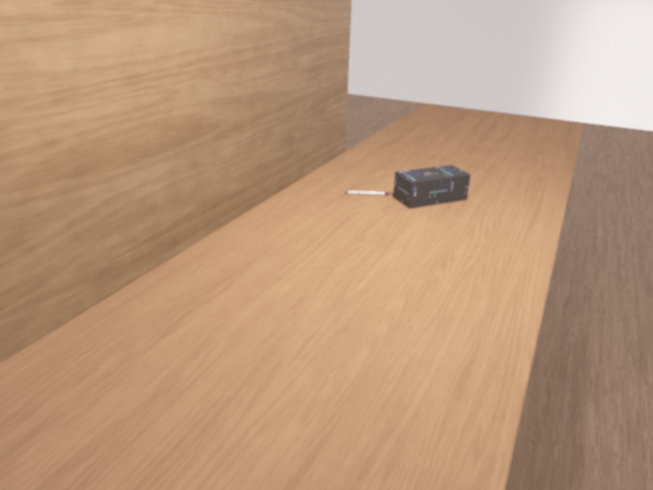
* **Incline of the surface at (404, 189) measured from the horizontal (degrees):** 90
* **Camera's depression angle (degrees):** 27
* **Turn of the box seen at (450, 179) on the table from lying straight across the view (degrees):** 23
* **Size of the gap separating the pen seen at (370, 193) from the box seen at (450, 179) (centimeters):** 1.1
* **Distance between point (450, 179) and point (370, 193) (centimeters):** 17.4
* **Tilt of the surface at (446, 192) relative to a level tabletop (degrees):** 90
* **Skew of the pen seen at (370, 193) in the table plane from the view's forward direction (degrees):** 89
